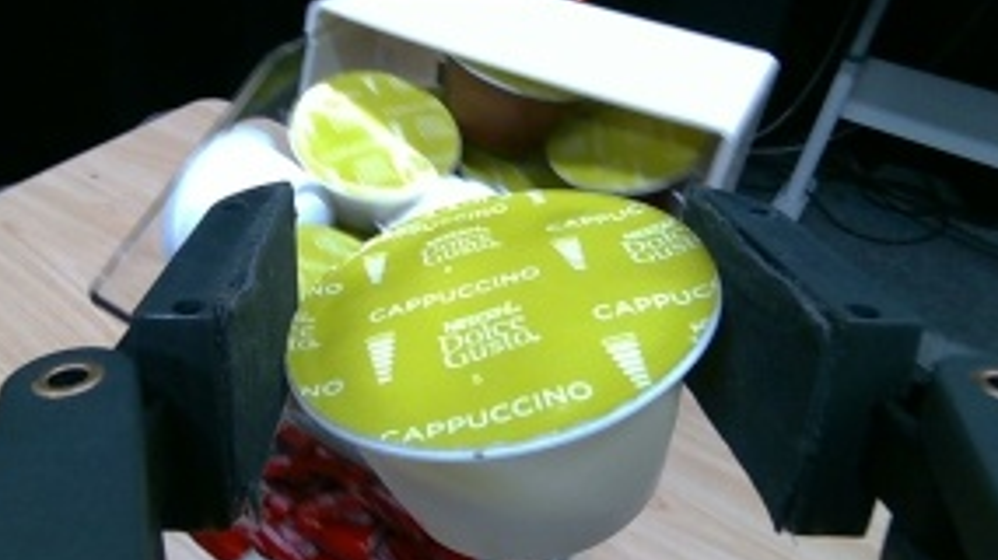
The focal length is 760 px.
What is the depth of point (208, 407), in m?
0.075
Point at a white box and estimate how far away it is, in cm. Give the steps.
Location: (425, 12)
Opposite edges: (311, 11), (756, 119)
Apparent size = sqrt((756 - 311)^2 + (119 - 11)^2) = 458 px
Actual size: about 14.1 cm
Depth = focal length * actual size / apparent size = 760 * 14.1 / 458 = 23.4 cm
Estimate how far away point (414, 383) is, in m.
0.086
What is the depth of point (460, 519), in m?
0.087
